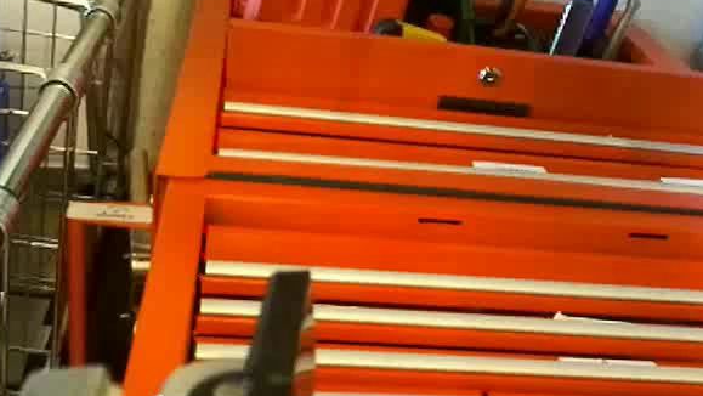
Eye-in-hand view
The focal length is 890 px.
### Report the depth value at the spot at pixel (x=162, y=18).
~45.3 inches

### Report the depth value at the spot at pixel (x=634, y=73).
~34.0 inches

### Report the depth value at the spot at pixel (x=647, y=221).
~27.6 inches

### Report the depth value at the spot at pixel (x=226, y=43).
~34.4 inches

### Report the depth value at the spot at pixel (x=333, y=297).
~23.6 inches

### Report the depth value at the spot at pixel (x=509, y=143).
~32.8 inches

